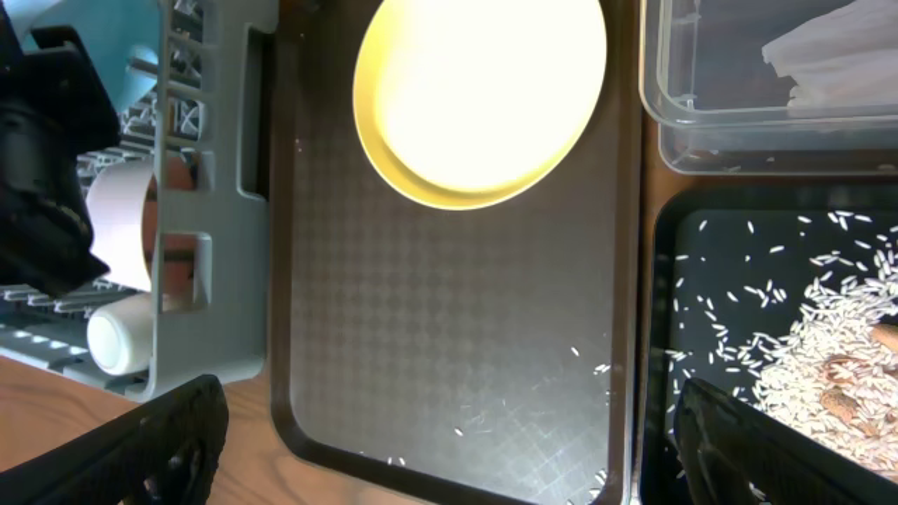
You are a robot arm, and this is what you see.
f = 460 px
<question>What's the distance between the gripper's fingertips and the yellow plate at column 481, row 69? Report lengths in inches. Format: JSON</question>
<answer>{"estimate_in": 11.0}</answer>
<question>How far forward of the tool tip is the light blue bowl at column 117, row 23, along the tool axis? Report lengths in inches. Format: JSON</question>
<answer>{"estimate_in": 11.2}</answer>
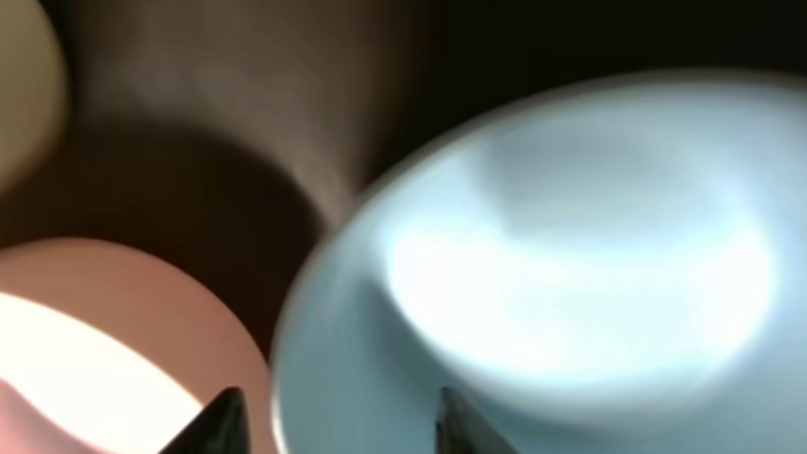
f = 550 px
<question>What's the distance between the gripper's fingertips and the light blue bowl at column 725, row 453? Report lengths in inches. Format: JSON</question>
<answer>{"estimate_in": 3.9}</answer>
